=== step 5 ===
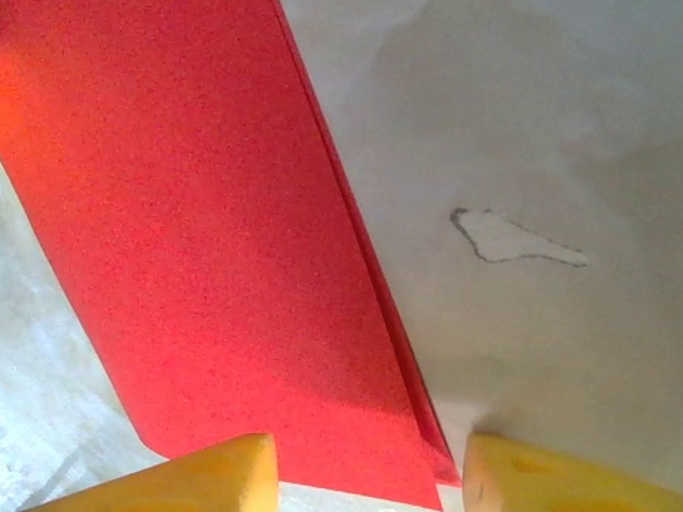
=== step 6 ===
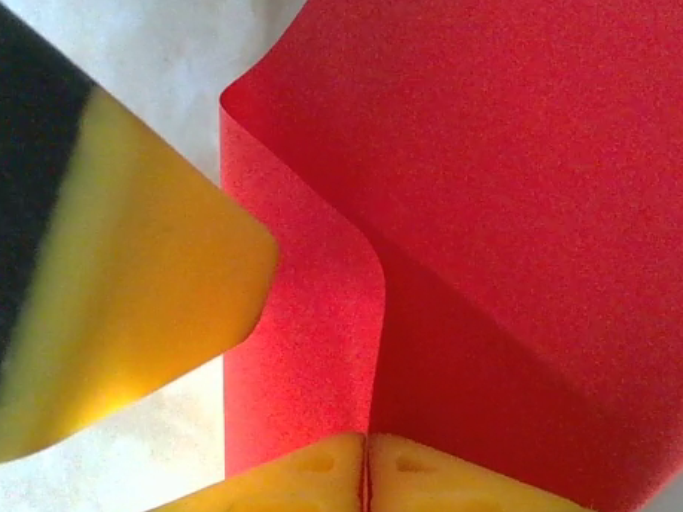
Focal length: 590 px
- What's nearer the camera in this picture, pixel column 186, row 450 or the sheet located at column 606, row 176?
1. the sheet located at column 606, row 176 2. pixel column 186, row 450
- 1
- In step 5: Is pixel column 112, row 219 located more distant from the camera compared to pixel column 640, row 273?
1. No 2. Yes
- 2
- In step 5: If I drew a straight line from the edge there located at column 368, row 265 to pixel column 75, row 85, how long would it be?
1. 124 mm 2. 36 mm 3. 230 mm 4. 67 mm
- 4
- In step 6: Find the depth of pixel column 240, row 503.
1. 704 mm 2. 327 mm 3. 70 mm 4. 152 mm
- 3
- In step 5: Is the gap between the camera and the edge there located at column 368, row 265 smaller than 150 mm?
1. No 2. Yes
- 2
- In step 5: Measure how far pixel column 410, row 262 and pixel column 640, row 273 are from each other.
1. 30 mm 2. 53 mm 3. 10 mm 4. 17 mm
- 1
